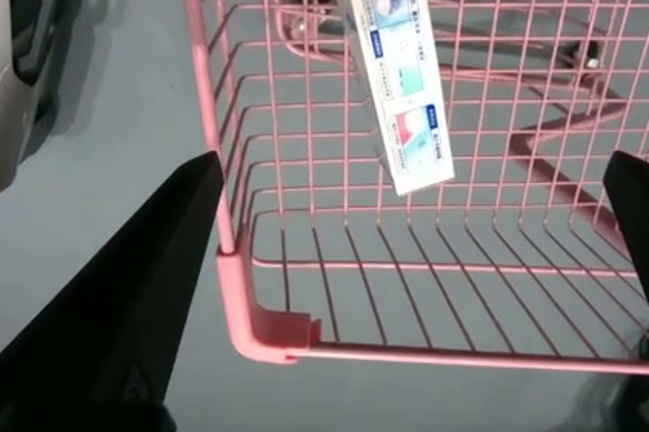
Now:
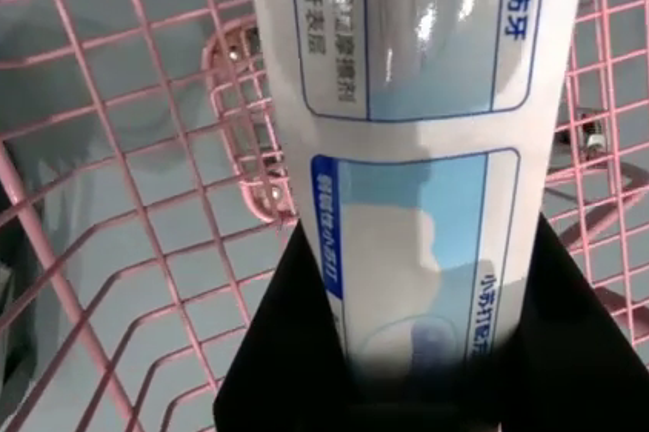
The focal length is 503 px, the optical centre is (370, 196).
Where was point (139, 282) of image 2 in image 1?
[161, 74]
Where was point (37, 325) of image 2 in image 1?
[61, 88]
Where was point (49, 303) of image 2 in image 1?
[74, 71]
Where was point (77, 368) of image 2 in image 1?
[91, 134]
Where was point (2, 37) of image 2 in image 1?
out of view
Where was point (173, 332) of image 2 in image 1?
[180, 128]
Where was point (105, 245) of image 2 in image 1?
[137, 32]
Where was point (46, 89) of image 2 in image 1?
out of view
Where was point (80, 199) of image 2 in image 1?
out of view
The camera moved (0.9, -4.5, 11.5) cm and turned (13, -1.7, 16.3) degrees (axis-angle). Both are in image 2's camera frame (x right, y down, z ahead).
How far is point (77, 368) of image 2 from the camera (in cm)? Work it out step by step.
In image 1: (91, 134)
Lens distortion: small
With the camera's turn undone = (91, 134) rotated by (-13, 1.7, -16.3) degrees = (116, 326)
Shift in y = 326 − 368 = -42 px
Pixels from centre = 326 − 196 = 130 px
Depth = (focal length × move down − pixels from centre × move ahead) ÷ shift = (503 × (-4.5) − 130 × 11.5) ÷ (-42) = (-2263.5 − 1495) ÷ (-42) = -3758.5 ÷ (-42) = 89.5 cm
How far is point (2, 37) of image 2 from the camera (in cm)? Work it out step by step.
In image 1: out of view, so can't triangulate
Depth ≈ 68.6 cm
